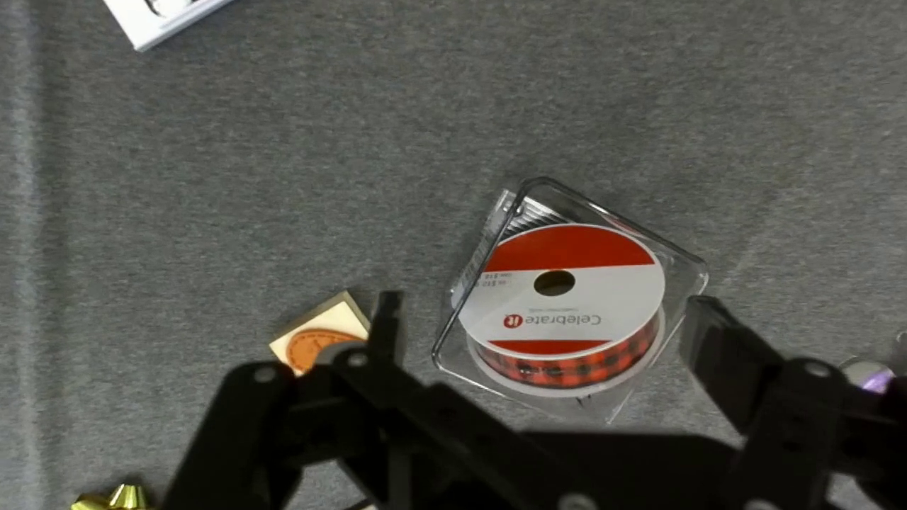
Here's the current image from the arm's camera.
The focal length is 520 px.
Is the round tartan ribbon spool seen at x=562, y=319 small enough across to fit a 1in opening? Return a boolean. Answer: false
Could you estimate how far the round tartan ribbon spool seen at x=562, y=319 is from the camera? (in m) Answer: around 0.226m
